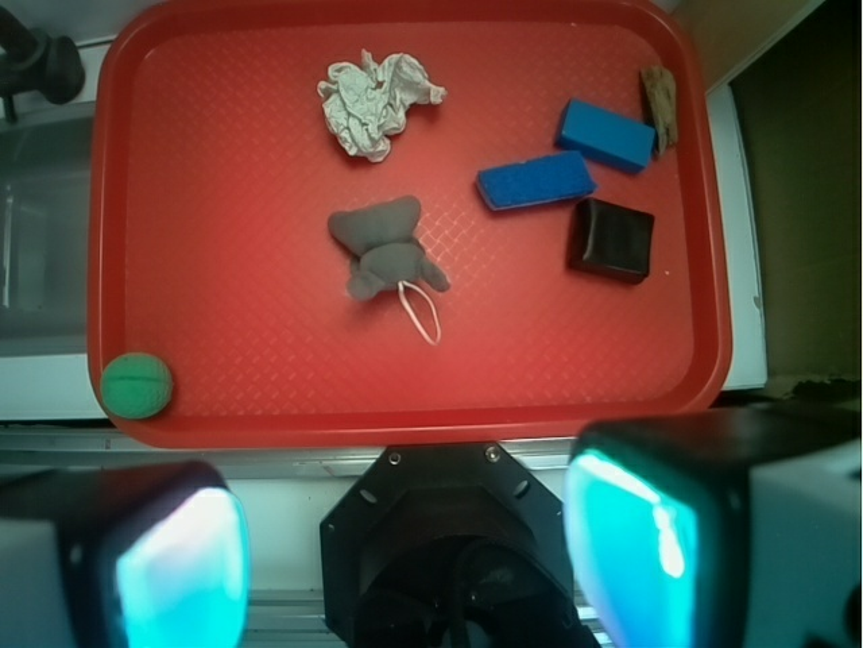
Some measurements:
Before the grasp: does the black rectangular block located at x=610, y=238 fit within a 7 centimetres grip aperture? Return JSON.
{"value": true}
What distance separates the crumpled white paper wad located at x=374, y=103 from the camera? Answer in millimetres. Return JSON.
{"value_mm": 275}
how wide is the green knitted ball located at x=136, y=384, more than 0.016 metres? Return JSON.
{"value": true}
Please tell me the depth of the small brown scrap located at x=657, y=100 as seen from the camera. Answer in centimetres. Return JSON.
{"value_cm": 27.8}
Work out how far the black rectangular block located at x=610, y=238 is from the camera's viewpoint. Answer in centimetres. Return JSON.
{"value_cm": 26.3}
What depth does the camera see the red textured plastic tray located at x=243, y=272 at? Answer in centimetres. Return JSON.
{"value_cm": 27.6}
